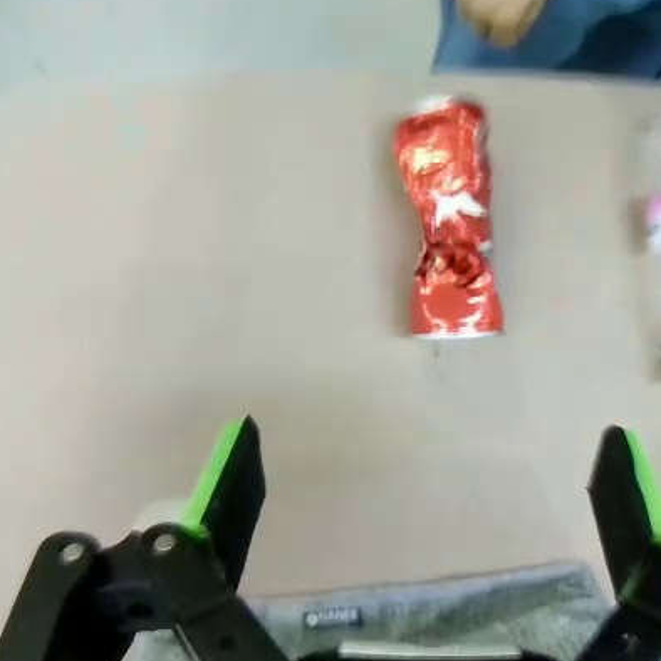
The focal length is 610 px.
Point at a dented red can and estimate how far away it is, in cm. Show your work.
Pixel: (448, 222)
Edge pixels: (435, 98), (458, 335)
Apparent size = √((458 - 435)² + (335 - 98)²) = 238 px
Physical size ≈ 12.6 cm
Distance = focal length · physical size / apparent size = 610 · 12.6 / 238 = 32.3 cm
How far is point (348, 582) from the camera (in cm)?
32.1
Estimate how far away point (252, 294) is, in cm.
33.2
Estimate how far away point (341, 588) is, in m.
0.320
